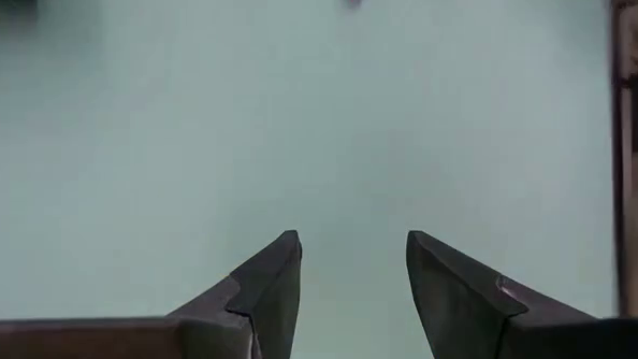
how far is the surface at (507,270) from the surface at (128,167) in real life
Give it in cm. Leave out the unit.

23.0

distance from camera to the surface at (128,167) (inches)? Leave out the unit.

7.2

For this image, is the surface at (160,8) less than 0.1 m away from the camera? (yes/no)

No.

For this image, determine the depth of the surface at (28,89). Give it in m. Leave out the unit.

0.178

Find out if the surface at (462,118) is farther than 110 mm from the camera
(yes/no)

Yes.

